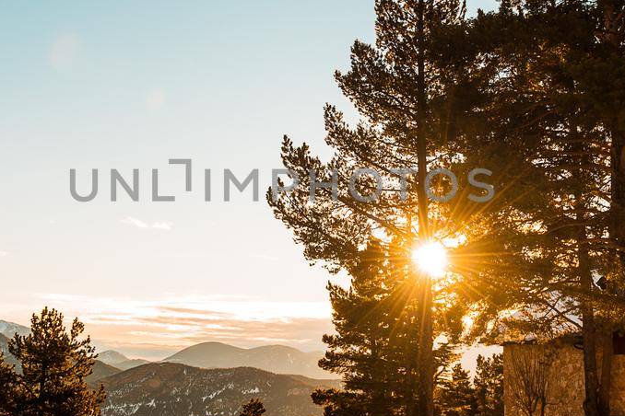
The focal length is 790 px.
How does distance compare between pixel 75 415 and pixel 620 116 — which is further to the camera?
pixel 75 415

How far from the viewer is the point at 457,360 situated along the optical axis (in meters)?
40.4

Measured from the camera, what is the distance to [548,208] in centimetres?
1697

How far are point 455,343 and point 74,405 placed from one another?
18214mm

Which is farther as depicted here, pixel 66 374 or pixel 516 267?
pixel 66 374

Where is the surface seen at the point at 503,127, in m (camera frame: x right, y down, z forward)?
(4.21, -1.80, 17.56)

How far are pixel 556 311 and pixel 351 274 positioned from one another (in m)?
5.62

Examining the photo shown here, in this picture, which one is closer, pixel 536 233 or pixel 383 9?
pixel 536 233

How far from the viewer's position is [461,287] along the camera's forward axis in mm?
18023

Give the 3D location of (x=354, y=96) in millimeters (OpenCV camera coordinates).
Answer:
(1053, -2890, 20133)

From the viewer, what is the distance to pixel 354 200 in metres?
19.5

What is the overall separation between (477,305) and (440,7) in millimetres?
7406

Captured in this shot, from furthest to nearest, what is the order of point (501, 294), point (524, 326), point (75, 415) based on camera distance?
point (75, 415) → point (524, 326) → point (501, 294)

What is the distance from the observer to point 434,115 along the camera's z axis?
1866 centimetres

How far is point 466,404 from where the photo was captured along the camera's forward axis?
54.1 metres

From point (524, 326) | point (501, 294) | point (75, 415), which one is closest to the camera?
point (501, 294)

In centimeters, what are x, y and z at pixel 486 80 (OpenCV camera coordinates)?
(406, -302, 1857)

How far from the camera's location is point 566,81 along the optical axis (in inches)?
616

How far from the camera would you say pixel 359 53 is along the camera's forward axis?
20.0 metres

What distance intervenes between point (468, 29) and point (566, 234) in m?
4.97

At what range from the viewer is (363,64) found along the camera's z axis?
1993cm

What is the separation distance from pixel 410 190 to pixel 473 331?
15.2ft

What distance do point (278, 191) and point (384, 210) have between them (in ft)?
8.80
